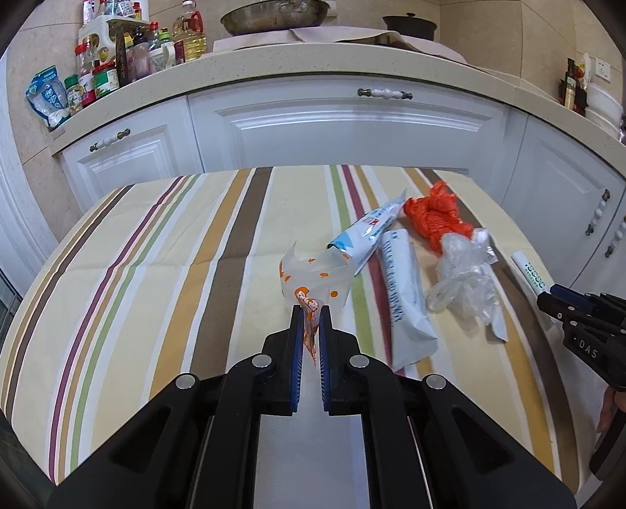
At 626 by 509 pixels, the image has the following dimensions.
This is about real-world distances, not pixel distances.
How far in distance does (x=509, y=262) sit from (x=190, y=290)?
0.34 metres

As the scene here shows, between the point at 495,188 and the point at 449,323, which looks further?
the point at 495,188

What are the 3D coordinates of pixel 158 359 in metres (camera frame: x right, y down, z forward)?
(-0.126, 0.085, 0.158)

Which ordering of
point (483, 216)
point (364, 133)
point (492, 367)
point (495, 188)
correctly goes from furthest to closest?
point (495, 188) → point (364, 133) → point (483, 216) → point (492, 367)

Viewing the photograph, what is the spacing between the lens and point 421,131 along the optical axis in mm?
480

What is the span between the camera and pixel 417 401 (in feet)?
0.20

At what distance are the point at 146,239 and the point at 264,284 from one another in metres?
0.19

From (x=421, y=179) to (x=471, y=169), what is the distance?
14.34 inches

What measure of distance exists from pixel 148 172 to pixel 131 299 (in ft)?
1.21

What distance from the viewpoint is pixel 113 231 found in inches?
11.53

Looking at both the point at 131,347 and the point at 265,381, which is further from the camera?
the point at 131,347

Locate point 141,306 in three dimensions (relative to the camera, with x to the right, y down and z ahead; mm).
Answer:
(-168, 51, 196)

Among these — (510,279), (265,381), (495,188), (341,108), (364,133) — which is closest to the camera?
(265,381)

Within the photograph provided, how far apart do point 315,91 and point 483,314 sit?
453mm

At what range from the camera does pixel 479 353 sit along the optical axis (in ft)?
0.50

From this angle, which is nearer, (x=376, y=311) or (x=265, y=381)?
(x=265, y=381)

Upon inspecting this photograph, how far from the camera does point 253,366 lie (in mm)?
72

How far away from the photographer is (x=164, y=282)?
0.715ft

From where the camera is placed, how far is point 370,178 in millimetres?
361

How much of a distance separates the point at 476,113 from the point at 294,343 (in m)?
0.67

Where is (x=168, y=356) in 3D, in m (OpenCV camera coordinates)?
(-0.116, 0.082, 0.161)

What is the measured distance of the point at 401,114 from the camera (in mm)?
450

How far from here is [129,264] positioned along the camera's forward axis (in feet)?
0.78
